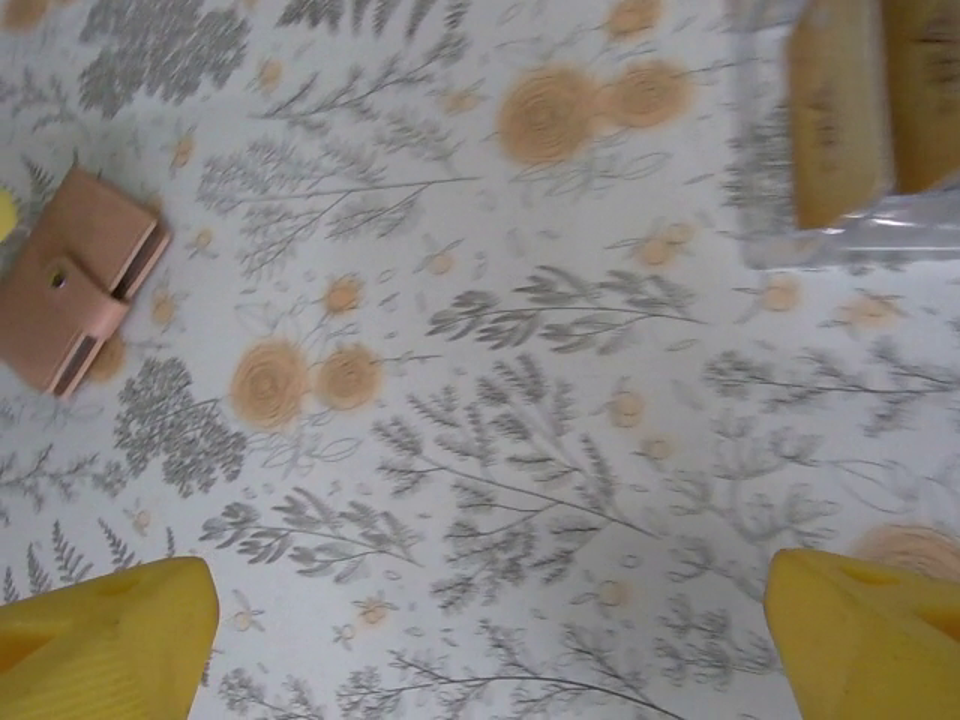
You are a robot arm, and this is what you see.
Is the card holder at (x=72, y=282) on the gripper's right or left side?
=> left
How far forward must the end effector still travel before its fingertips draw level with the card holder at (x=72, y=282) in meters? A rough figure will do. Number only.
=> 0.21
